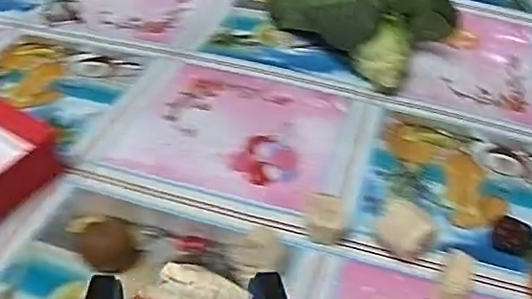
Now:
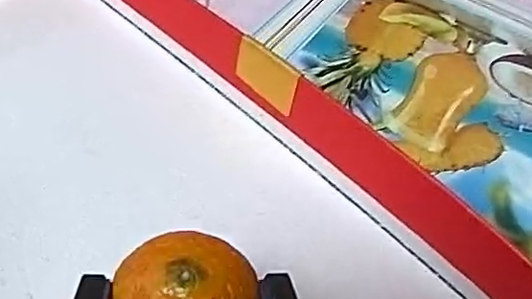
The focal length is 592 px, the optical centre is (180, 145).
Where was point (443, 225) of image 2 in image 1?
out of view
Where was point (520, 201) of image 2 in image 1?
[63, 114]
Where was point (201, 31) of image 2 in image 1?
out of view
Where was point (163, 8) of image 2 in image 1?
out of view
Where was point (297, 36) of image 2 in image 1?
out of view
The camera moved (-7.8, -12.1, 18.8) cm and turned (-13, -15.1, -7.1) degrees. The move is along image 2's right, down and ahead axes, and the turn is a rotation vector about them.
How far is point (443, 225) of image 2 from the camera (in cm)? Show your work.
Match in image 1: out of view, so can't triangulate
Depth ≈ 14.0 cm
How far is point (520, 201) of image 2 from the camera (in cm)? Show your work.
Match in image 1: (63, 114)
Lens distortion: too large to triangulate
Depth ≈ 16.6 cm
